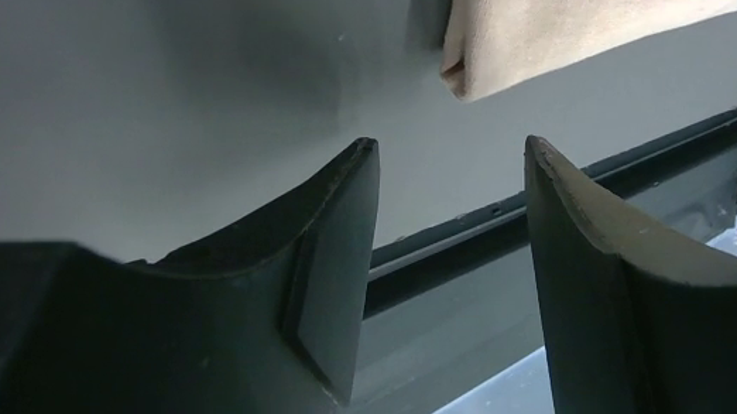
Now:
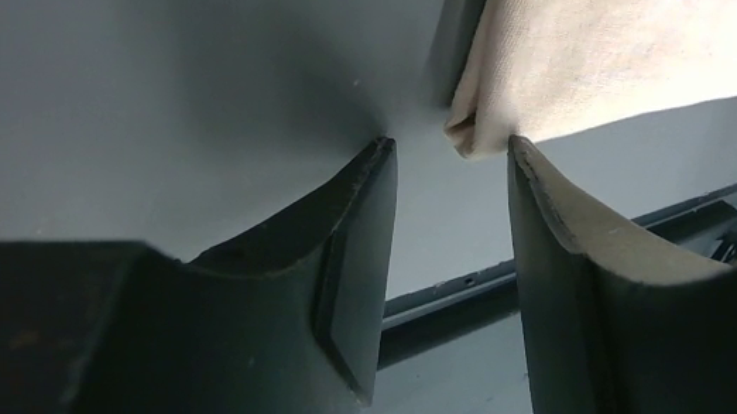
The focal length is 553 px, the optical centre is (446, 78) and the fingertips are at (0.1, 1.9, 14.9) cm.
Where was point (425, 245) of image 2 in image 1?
[435, 181]
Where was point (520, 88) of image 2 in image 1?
[504, 28]
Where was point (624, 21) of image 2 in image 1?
out of view
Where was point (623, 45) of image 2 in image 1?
out of view
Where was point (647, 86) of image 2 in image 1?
[642, 10]
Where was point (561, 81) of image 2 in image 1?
[546, 16]
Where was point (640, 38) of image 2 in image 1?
out of view
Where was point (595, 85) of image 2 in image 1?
[584, 16]
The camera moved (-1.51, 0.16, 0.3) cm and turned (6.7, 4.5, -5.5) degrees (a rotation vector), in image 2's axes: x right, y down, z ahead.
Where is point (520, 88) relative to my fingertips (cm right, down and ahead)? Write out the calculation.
Match in image 1: (504, 28)
Lens distortion: small
Corrected for the turn = (504, 28) rotated by (-6.7, -4.5, 5.5) degrees = (462, 96)
Shift in x = 462 - 520 = -58 px
Pixels from centre = 462 - 446 = 16 px
Depth = (focal length × move right - pixels from centre × move ahead) / shift = (553 × (-1.51) - 16 × 0.3) / (-58) = (-835.03 - 4.8) / (-58) = -839.83 / (-58) = 14.5 cm
Right of the camera = (x - centre x) × depth / focal length = (520 - 446) × 14.5 / 553 = 1.9 cm
Down from the camera = (y - centre y) × depth / focal length = (88 - 78) × 14.5 / 553 = 0.3 cm
Offset = (right, down, depth) - fingertips = (1.9, 0.3, 14.5) - (0.1, 1.9, 14.9) = (1.8, -1.6, -0.4) cm
Between the fingers? maybe
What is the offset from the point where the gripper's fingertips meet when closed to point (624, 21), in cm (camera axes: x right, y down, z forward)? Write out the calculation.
Match in image 1: out of view, so can't triangulate
Estimated depth ≈ 16.6 cm
Right of the camera = (x - centre x) × depth / focal length = (624 - 446) × 16.6 / 553 = 5.3 cm
Down from the camera = (y - centre y) × depth / focal length = (21 - 78) × 16.6 / 553 = -1.7 cm
Offset = (right, down, depth) - fingertips = (5.3, -1.7, 16.6) - (0.1, 1.9, 14.9) = (5.2, -3.6, 1.7) cm
Between the fingers? no
